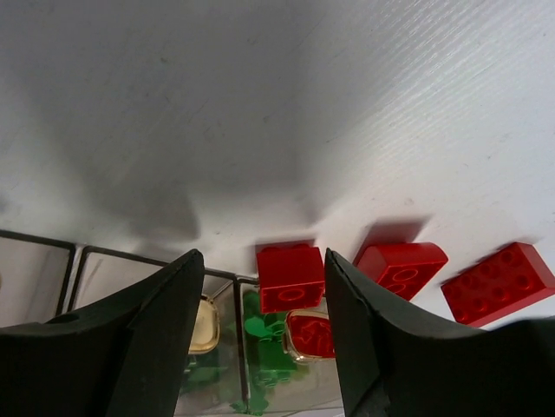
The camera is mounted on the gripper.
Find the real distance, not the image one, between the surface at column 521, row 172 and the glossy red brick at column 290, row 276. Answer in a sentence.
The 3D distance between the surface at column 521, row 172 and the glossy red brick at column 290, row 276 comes to 4.5 inches.
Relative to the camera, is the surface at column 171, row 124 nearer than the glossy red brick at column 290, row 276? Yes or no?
yes
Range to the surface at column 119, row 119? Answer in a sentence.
Relative to the camera, the surface at column 119, row 119 sits at a depth of 3.9 inches.
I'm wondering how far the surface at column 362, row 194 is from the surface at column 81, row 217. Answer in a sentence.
As the crow flies, the surface at column 81, row 217 to the surface at column 362, row 194 is 4.5 inches.
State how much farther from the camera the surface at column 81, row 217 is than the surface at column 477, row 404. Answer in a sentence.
From the viewpoint, the surface at column 81, row 217 is farther than the surface at column 477, row 404 by approximately 3.6 inches.
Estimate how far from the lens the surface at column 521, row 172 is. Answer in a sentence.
The surface at column 521, row 172 is at a depth of 5.9 inches.
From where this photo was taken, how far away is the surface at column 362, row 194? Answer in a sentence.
Along the camera's viewing axis, the surface at column 362, row 194 is 5.7 inches out.
